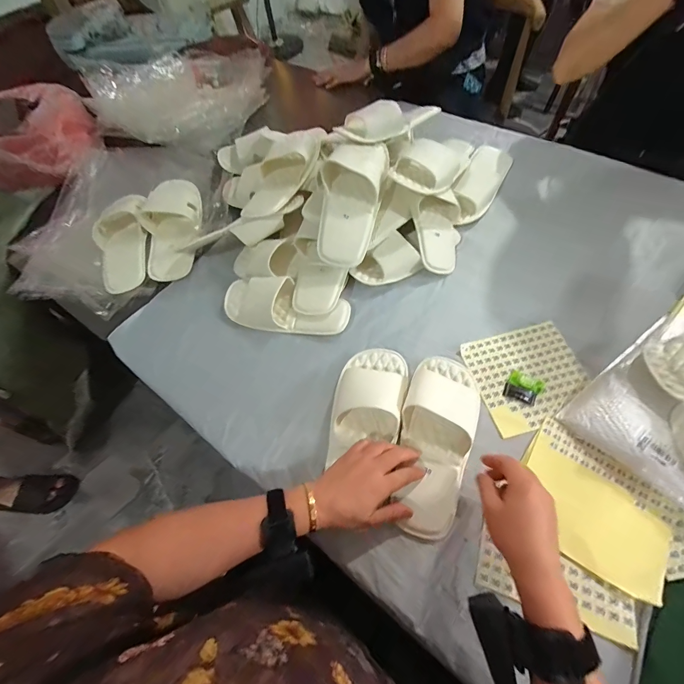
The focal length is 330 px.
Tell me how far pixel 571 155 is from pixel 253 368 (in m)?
0.861

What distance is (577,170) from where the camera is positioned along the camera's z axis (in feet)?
2.420

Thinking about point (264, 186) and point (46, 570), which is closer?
point (46, 570)

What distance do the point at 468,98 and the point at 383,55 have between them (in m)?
0.350

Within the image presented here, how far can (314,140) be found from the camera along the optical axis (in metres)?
0.702

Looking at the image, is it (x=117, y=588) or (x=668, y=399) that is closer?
(x=117, y=588)

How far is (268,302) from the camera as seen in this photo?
600 millimetres

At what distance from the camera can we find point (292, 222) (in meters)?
0.684

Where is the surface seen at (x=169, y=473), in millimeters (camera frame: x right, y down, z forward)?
(-607, 463, 1165)

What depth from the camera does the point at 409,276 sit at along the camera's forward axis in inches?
24.66

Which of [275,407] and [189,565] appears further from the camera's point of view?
[275,407]

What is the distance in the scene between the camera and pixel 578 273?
1.992 feet

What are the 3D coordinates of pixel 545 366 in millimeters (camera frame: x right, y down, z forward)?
(323, 39, 525)

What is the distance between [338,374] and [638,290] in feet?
1.783

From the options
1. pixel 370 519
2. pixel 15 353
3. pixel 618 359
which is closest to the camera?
pixel 370 519

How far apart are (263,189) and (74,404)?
43.12 inches

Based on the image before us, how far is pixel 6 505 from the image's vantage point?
3.554 ft

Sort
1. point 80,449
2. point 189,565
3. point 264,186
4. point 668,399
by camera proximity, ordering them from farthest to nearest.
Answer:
point 80,449 > point 264,186 > point 668,399 > point 189,565

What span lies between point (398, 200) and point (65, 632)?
2.319ft

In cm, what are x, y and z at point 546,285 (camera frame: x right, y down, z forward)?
(37.6, -10.4, 60.8)

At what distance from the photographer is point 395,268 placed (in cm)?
61.5

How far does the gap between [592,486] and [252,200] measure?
0.743m

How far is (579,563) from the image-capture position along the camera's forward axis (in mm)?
411
